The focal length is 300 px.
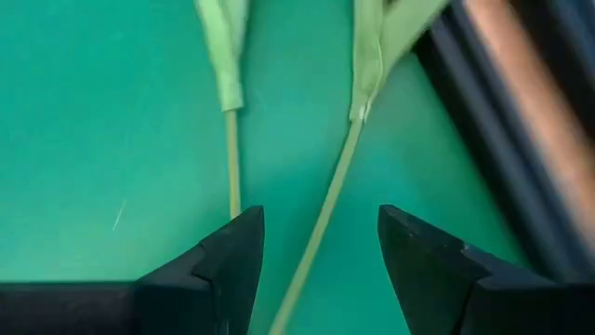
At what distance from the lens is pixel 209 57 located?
143mm

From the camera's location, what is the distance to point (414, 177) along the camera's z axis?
0.458 feet

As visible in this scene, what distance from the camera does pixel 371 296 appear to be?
0.452 ft

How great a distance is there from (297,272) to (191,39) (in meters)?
0.121

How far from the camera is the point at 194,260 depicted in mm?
64

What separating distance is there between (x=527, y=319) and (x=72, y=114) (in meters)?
0.181

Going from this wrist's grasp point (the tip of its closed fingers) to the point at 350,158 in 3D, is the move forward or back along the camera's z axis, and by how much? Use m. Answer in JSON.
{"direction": "forward", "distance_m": 0.029}

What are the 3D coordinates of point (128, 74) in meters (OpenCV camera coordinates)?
(-0.081, -0.044, 0.143)

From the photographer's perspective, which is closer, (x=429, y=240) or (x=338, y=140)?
(x=429, y=240)

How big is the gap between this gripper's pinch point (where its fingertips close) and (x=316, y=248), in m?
0.035

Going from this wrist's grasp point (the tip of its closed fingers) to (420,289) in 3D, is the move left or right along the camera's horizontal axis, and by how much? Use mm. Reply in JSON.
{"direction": "right", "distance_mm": 22}

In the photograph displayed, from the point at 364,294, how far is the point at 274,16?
0.452 ft

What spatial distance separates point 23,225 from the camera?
0.465 ft

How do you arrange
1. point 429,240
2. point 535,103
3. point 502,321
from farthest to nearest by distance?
point 535,103 > point 429,240 > point 502,321

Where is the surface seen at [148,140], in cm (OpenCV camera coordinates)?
(-7.1, -1.2, 14.2)

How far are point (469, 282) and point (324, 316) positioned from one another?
0.303ft

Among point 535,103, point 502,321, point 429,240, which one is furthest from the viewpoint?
point 535,103

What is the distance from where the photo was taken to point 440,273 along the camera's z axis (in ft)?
0.231

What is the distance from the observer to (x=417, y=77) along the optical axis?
14.1cm

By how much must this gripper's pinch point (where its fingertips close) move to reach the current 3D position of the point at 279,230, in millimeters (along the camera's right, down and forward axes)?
(-19, 12, 31)

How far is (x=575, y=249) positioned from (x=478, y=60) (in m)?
0.089

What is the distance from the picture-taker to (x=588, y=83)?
0.125 m

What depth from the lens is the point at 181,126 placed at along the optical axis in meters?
0.143

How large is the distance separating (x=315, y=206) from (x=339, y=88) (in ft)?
0.185

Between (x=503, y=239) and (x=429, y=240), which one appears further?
(x=503, y=239)

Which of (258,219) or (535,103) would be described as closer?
(258,219)

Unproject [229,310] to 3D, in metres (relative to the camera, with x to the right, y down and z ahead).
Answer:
(-0.014, 0.031, 0.064)
